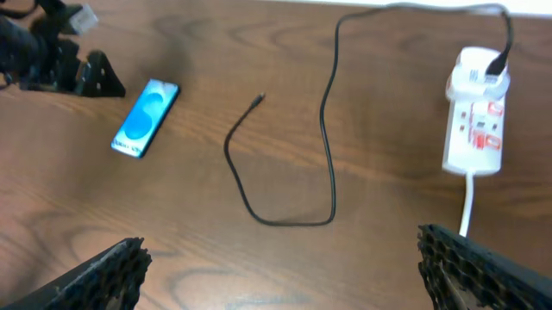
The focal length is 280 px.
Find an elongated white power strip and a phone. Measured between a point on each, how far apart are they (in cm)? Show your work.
Elongated white power strip: at (476, 89), depth ≈ 37.7 cm
Phone: at (134, 134), depth ≈ 50.7 cm
Offset across the image ≈ 53.0 cm
Depth offset = 50.7 - 37.7 = 13.0 cm
Straight-line distance = √(offset across the image² + depth offset²) = √(53.0² + 13.0²) = 54.6 cm
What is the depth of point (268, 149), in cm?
45.9
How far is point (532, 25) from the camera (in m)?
0.46
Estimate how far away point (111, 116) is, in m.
0.55
